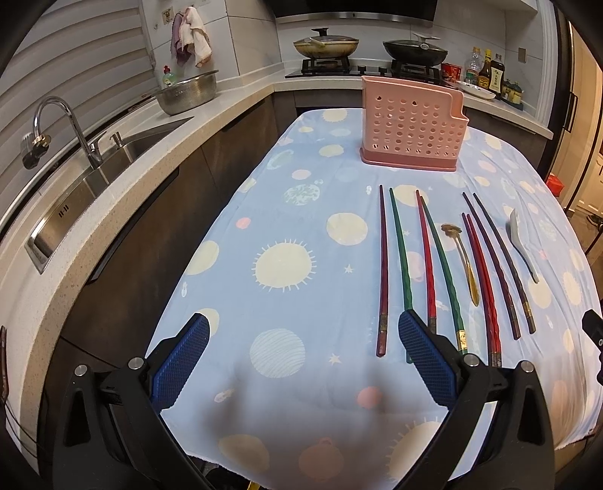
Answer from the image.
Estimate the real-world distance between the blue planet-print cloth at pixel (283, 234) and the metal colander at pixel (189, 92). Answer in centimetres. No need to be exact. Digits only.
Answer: 72
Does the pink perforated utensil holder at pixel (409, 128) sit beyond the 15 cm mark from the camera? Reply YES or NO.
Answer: YES.
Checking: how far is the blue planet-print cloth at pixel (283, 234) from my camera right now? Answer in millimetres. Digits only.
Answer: 278
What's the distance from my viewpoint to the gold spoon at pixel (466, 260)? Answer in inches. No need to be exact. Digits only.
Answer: 9
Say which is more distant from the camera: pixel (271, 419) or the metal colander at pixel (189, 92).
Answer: metal colander at pixel (189, 92)
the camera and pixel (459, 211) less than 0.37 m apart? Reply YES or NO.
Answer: YES.
